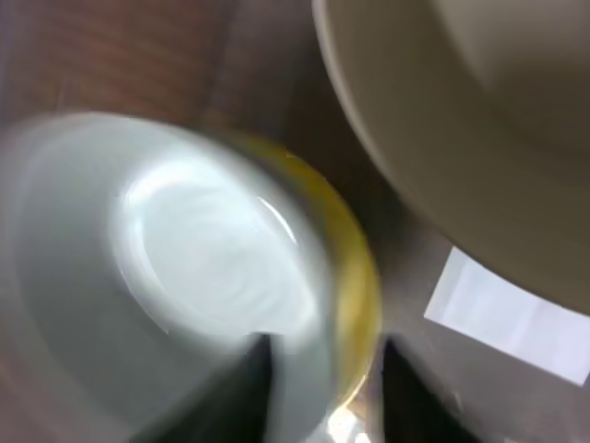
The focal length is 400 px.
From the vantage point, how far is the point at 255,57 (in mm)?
197

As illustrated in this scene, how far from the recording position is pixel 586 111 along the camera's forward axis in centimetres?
14.9

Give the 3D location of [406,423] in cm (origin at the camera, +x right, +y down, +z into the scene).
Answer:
(1.7, 3.0, 5.8)

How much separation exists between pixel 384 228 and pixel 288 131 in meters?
0.07

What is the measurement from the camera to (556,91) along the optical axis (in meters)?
0.15

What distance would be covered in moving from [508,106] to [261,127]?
0.11 m

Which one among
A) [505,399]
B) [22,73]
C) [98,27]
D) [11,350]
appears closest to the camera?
[505,399]

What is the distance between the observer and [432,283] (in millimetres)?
181

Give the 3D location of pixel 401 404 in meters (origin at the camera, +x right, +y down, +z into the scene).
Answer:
(0.017, 0.029, 0.063)

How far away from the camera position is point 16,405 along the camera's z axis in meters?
0.28

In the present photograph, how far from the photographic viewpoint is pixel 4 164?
10.22 inches

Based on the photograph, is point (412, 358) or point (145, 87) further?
point (145, 87)

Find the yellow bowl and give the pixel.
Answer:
(357, 295)

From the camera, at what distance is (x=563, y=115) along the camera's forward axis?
0.15m

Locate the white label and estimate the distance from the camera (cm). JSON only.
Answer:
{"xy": [516, 313], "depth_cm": 17.0}

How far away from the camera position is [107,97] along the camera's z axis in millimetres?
228

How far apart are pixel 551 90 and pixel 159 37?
0.19 metres

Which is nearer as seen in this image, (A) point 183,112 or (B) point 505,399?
(B) point 505,399

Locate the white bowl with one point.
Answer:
(178, 246)

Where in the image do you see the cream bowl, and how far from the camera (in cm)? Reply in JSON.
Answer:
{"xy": [523, 123], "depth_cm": 15.7}

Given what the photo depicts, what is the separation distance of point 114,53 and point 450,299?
21.7 cm
